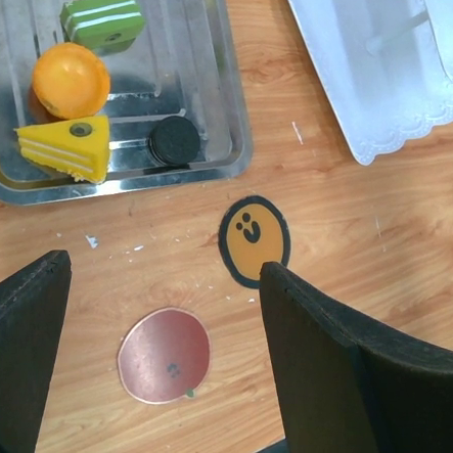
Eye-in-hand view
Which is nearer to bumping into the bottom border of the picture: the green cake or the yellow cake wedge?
The yellow cake wedge.
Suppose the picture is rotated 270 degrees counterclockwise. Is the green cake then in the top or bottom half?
Top.
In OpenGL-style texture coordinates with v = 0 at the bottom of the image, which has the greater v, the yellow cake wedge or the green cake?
The green cake.
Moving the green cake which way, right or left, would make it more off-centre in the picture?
Left.
